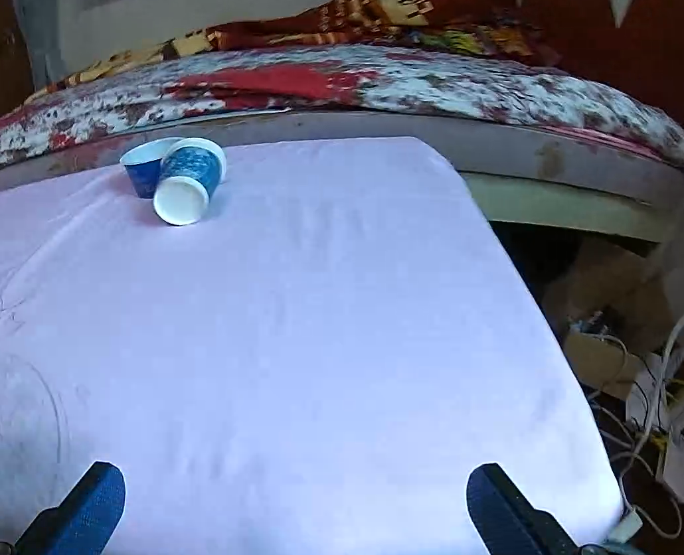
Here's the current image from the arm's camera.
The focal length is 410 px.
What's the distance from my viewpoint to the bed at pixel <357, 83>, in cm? 61.2 centimetres
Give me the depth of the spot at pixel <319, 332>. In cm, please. 26.2 centimetres
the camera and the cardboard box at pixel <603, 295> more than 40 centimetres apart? yes
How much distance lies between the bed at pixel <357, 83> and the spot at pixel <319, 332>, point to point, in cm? 49.8 centimetres
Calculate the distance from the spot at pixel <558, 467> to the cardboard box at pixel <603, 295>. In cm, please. 90.9 centimetres
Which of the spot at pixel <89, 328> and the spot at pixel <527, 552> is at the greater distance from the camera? the spot at pixel <89, 328>
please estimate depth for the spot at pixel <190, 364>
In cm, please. 24.0 centimetres
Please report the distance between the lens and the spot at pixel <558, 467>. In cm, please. 18.1 centimetres
